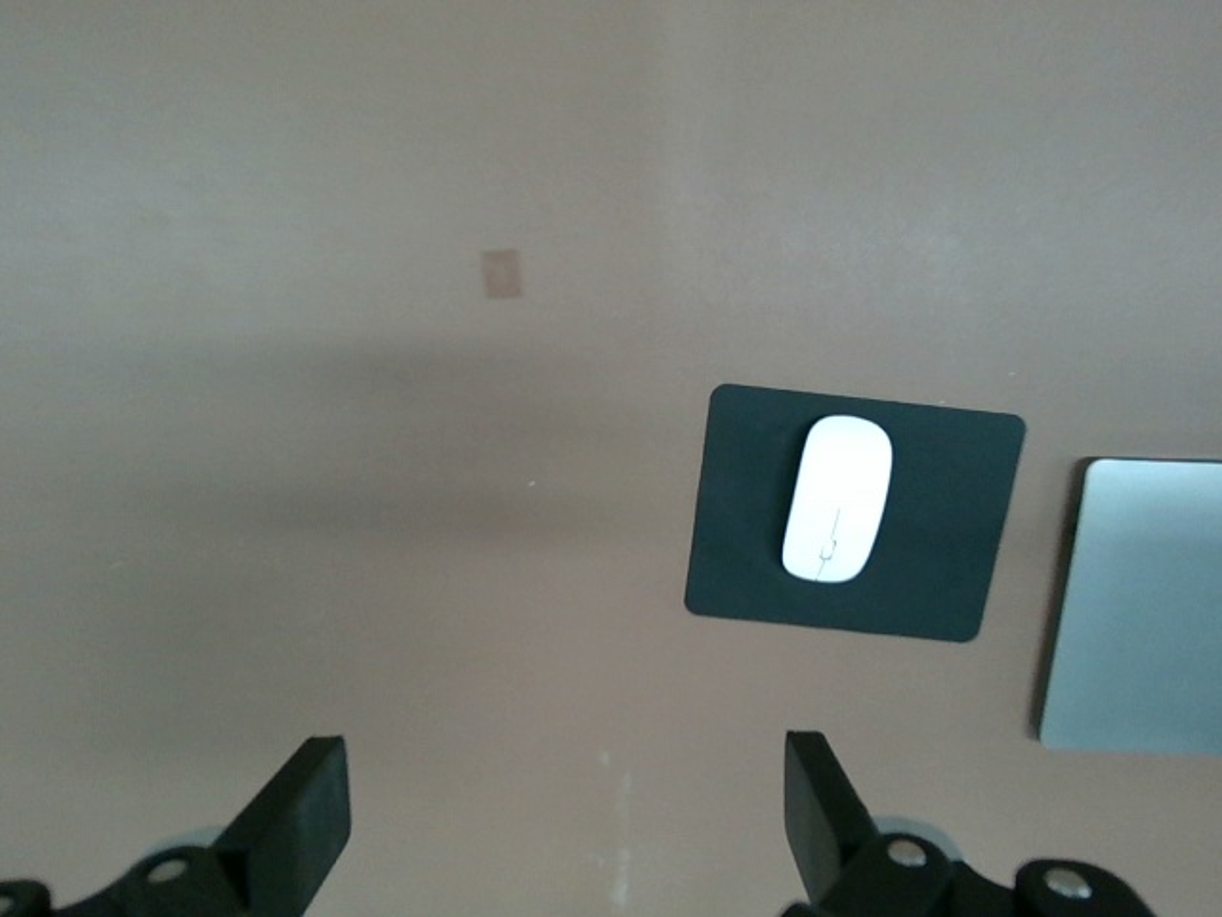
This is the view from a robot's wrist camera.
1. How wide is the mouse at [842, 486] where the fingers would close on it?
2.3 inches
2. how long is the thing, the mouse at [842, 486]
4.4 inches
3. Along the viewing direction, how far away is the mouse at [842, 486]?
18.7 inches
